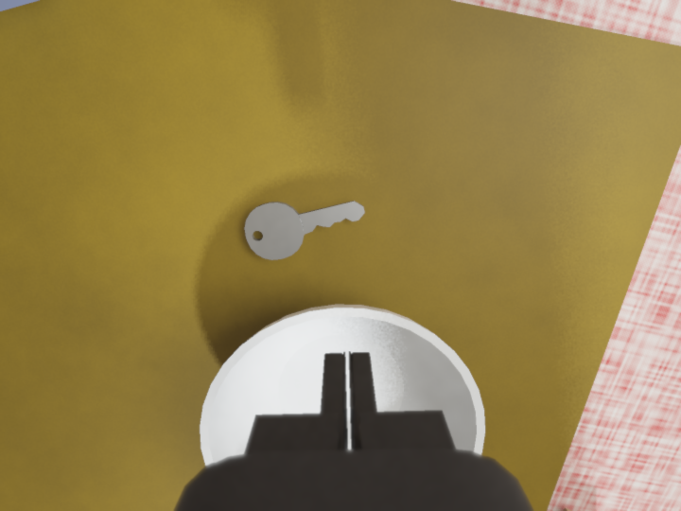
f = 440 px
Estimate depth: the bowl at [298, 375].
180 millimeters.
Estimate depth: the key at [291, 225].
164 millimeters.
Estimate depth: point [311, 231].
165 millimeters.
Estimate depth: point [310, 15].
147 millimeters.
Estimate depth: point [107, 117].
154 millimeters.
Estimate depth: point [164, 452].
193 millimeters.
